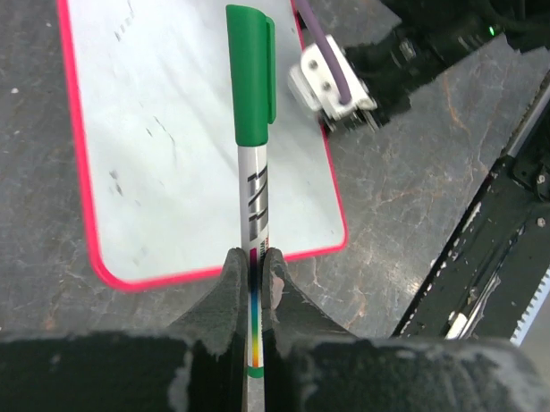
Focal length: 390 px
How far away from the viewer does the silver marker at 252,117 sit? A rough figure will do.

12 centimeters.

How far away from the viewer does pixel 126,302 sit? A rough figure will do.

44 centimeters.

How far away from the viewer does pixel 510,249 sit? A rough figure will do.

49 centimeters.

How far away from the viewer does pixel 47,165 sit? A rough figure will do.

46 centimeters.

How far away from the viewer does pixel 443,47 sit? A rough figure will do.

31 centimeters.

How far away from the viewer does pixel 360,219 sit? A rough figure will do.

48 centimeters.

